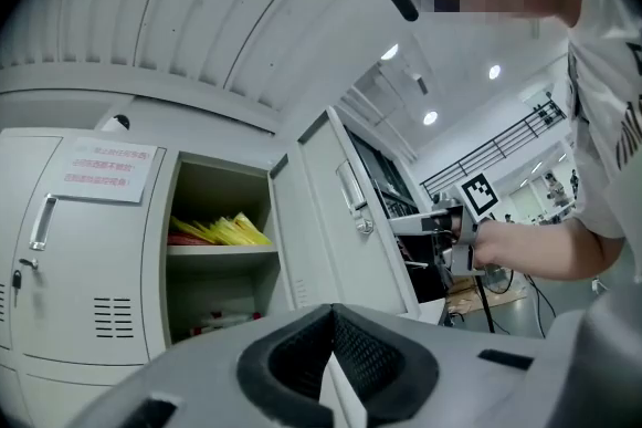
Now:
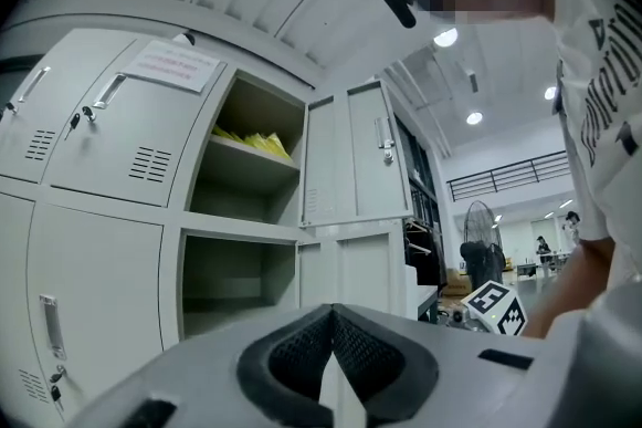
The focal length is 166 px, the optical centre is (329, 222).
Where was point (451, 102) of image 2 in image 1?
[405, 109]
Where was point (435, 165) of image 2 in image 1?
[405, 172]
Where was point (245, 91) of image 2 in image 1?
[195, 173]
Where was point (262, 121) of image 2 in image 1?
[223, 199]
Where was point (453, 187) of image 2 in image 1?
[427, 187]
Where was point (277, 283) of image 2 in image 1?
hidden
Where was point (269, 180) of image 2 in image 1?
[248, 261]
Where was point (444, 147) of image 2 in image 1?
[409, 153]
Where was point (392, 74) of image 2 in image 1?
[346, 99]
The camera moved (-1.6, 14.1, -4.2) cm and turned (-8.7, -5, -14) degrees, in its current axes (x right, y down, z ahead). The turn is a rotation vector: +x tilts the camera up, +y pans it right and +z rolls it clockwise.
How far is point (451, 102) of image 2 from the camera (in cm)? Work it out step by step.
In image 1: (405, 109)
Lens distortion: too large to triangulate
Depth by eye ≈ 331.2 cm
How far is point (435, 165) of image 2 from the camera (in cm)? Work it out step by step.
In image 1: (405, 172)
Lens distortion: too large to triangulate
Depth by eye ≈ 476.2 cm
